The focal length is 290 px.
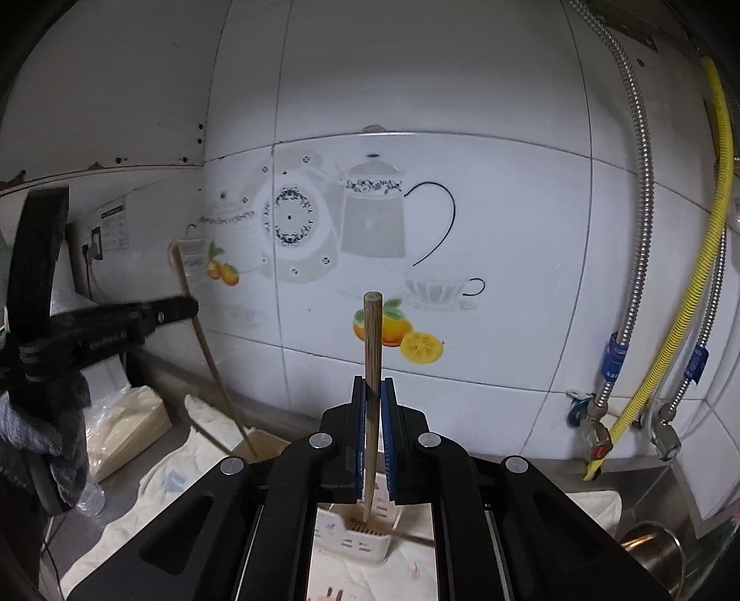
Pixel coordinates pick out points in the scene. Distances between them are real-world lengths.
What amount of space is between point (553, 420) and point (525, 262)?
19.7 centimetres

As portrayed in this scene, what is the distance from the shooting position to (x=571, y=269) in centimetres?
22.0

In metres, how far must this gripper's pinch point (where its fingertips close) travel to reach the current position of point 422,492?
0.07

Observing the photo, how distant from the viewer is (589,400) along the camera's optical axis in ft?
0.79

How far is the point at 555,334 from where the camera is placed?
24.6cm

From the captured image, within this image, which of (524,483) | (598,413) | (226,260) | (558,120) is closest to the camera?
(524,483)

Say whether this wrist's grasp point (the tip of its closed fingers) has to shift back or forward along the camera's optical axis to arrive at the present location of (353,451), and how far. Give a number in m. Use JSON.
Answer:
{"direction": "back", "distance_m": 0.052}

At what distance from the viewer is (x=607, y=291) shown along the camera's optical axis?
0.21 meters

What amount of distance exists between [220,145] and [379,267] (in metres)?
0.27

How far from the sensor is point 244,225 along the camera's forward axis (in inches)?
12.36

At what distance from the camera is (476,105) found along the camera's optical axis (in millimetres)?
196

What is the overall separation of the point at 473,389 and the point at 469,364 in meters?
0.03

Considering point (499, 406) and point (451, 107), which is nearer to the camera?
point (451, 107)

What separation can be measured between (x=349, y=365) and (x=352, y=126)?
0.869ft

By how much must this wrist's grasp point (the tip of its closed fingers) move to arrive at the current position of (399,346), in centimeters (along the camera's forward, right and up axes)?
(17.6, 3.2, 0.3)

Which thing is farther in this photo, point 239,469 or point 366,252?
point 366,252

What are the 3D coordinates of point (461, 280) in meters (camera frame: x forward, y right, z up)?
(0.261, 0.088, 0.033)

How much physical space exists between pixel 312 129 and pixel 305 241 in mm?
124

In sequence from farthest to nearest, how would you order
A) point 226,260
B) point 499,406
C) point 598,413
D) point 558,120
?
1. point 226,260
2. point 499,406
3. point 598,413
4. point 558,120

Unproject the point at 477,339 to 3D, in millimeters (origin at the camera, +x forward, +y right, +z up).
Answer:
(276, 110, -25)

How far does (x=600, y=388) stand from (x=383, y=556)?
31.7 cm

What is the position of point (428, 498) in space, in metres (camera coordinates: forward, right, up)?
(0.068, 0.017, -0.053)

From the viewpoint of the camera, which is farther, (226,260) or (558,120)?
(226,260)

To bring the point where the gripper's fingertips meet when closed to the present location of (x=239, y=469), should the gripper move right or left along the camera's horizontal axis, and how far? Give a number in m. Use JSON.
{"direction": "left", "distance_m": 0.038}

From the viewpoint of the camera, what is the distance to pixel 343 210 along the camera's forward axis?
272mm

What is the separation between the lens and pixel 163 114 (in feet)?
0.69

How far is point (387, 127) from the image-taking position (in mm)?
229
